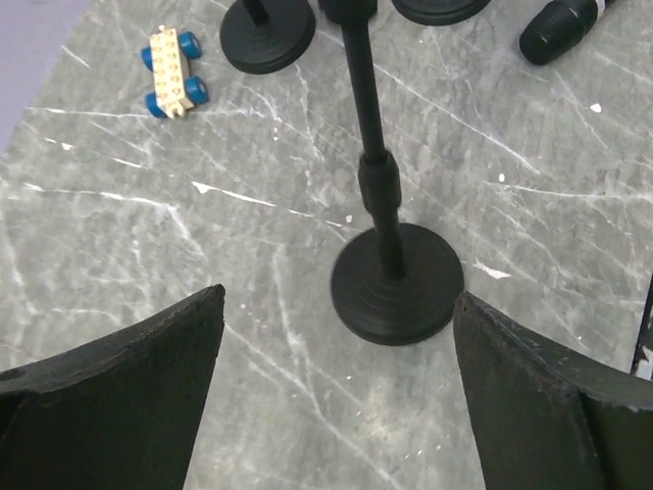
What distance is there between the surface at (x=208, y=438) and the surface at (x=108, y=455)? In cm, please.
34.1 cm
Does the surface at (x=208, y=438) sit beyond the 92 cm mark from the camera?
no
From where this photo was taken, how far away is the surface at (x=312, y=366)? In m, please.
0.384 m
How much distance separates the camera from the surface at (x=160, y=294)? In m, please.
0.446 m
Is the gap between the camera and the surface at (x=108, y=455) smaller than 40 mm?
no
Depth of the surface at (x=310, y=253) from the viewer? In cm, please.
41.5 cm
